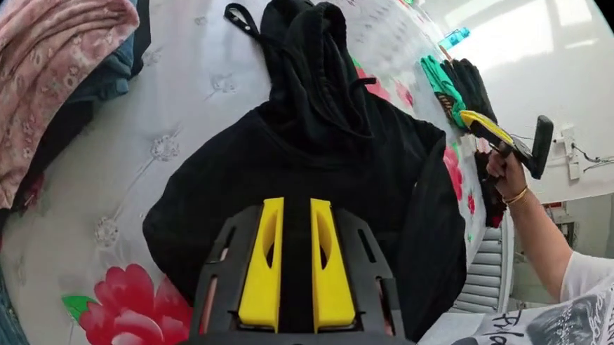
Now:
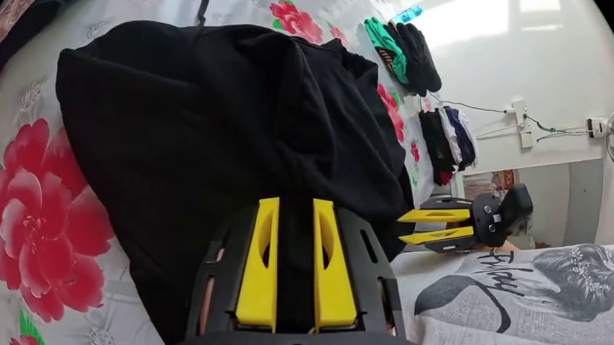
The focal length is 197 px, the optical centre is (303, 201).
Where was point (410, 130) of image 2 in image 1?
[467, 180]
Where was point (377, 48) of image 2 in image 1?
[436, 93]
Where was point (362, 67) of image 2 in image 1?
[431, 138]
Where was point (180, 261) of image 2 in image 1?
out of view
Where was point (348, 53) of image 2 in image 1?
[417, 122]
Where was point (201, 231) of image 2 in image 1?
out of view
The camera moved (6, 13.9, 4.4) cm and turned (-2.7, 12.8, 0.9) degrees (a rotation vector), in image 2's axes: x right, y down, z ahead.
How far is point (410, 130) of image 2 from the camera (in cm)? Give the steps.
In image 1: (467, 180)
Lens distortion: too large to triangulate
Estimated depth ≈ 61.6 cm
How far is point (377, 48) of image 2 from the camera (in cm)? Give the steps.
In image 1: (436, 93)
Lens distortion: too large to triangulate
Estimated depth ≈ 54.7 cm
